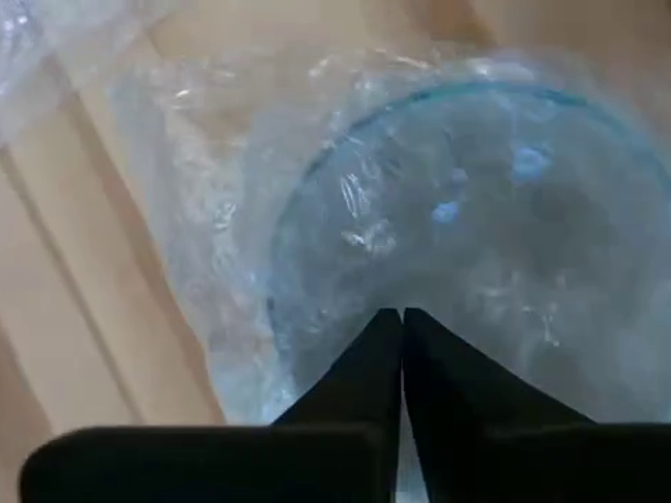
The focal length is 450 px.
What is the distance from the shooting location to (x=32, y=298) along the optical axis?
0.22 metres

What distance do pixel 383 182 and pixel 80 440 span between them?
0.16 m

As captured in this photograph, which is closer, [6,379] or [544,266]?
[544,266]

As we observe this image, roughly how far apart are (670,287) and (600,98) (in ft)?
0.27

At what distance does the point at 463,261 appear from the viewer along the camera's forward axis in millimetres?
182

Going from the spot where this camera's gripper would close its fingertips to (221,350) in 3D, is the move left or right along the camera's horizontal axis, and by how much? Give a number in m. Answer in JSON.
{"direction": "left", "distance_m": 0.067}

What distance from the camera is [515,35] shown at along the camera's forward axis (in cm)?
18.7

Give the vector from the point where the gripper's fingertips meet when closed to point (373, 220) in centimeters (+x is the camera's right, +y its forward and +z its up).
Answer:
(-0.1, 7.6, 3.2)

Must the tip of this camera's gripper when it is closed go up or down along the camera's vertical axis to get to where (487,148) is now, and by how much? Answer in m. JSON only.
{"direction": "up", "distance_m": 0.062}

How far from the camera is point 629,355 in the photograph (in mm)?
173

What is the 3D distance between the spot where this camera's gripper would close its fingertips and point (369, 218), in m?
0.08

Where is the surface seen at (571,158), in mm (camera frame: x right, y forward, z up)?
(98, 182, 38)

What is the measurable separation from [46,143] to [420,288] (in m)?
0.19

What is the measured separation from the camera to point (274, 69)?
205 mm

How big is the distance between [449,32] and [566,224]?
9.5cm

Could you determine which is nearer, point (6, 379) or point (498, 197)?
point (498, 197)

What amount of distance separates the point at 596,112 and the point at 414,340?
5.93 inches

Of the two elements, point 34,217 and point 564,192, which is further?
point 34,217

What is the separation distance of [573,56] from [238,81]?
0.475 ft

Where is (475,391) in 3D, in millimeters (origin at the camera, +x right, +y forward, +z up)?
(20, 65, -20)

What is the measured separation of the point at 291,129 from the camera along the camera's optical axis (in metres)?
0.20

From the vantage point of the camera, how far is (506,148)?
184 mm

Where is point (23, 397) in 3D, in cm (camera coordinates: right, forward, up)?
(-14.6, 22.0, -6.9)

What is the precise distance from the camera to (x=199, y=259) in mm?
206

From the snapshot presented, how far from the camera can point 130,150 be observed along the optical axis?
0.21 meters
